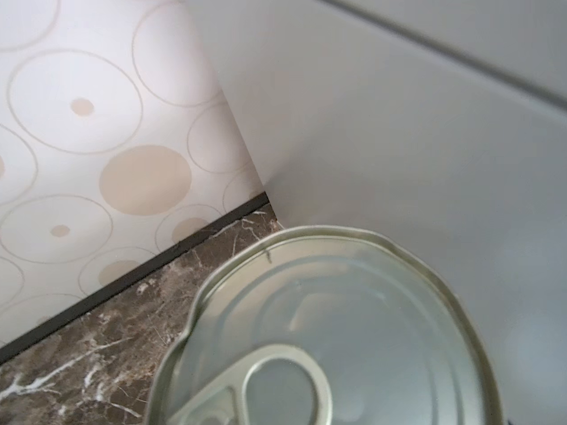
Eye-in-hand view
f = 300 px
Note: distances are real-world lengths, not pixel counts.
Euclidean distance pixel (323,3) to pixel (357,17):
16mm
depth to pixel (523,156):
69mm
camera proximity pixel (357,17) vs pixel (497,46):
pixel (497,46)
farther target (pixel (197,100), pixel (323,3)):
pixel (197,100)
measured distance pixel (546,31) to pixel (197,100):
371mm
